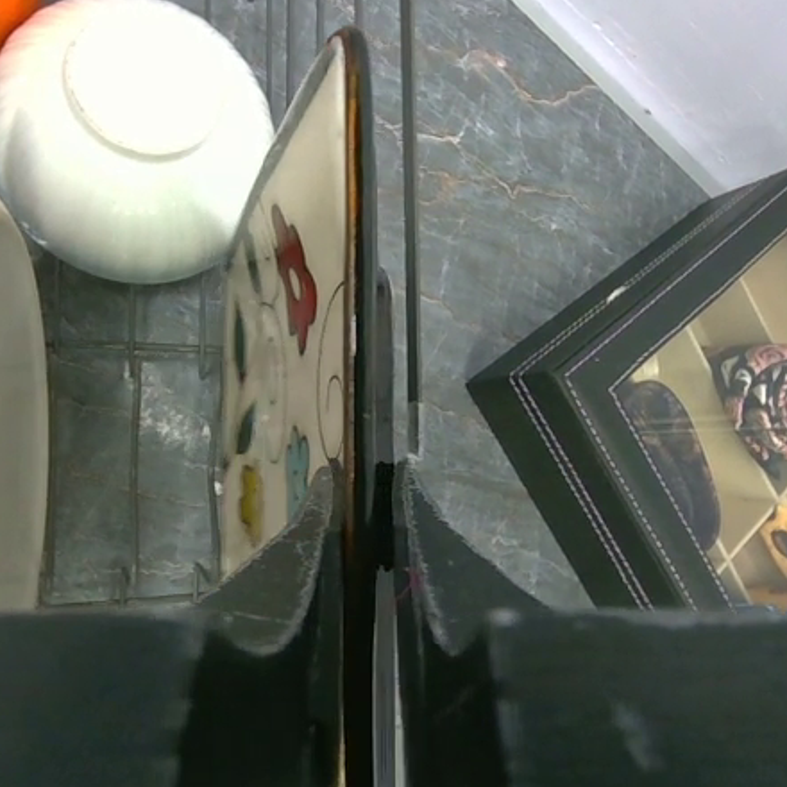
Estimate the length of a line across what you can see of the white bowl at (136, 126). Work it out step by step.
Real size: about 10.7 cm
Edges: (66, 262), (173, 4)
Size in pixels = sqrt((173 - 66)^2 + (262 - 4)^2) = 279 px
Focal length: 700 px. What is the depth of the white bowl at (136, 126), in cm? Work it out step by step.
Distance from the camera = focal length * real size / size in pixels = 700 * 10.7 / 279 = 26.8 cm
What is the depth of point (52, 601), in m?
0.300
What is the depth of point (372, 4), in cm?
39.5
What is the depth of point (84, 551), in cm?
30.7
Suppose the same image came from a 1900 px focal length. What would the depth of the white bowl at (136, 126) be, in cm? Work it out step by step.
Distance from the camera = focal length * real size / size in pixels = 1900 * 10.7 / 279 = 72.9 cm
